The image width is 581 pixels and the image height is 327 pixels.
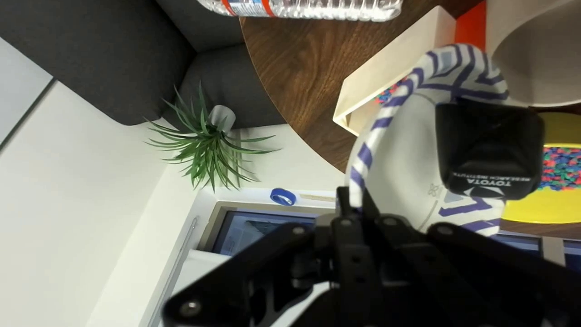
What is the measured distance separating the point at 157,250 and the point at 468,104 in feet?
3.925

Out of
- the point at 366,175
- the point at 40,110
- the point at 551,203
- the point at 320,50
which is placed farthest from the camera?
the point at 40,110

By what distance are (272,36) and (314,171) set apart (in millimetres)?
708

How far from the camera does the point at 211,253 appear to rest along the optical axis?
3.867 feet

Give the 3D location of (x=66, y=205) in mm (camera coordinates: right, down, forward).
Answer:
(-714, 124, 1054)

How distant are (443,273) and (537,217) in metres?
0.458

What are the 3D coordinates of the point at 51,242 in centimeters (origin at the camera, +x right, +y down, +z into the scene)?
(-74.4, 23.6, 102.8)

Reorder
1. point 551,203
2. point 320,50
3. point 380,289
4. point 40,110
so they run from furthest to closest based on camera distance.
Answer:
point 40,110
point 551,203
point 320,50
point 380,289

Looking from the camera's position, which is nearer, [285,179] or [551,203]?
[551,203]

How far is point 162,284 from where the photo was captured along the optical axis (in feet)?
3.714

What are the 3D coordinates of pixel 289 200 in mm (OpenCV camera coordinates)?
(-10, 118, 1118)

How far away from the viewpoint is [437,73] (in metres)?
0.152

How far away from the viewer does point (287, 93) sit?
445 mm

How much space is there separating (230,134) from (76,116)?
1.632ft

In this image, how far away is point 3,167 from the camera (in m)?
0.918

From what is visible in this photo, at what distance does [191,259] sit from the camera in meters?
1.200

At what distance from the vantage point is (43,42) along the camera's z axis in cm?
85.7

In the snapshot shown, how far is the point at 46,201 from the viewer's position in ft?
3.301

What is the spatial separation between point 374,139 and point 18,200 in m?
1.152

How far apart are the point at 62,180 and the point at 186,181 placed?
385mm

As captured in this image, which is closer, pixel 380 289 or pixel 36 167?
pixel 380 289

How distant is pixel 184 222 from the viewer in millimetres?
1177

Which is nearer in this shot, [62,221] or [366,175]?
[366,175]
